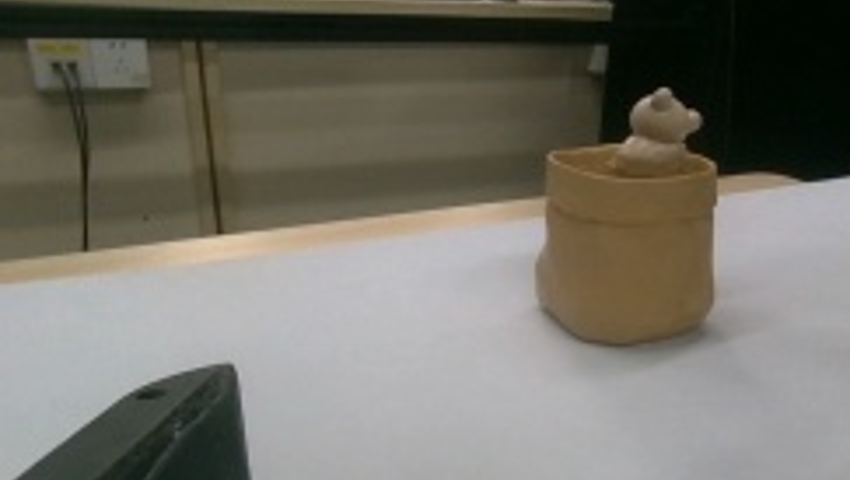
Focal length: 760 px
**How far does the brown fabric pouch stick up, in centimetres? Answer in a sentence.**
Its top is 7.6 centimeters up.

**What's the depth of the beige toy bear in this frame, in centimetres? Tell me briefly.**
About 35.3 centimeters from the camera.

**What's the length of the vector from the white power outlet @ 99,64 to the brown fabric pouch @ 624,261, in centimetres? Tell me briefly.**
Straight line: 124.6 centimeters.

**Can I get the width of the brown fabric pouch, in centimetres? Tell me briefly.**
Roughly 7.4 centimeters.

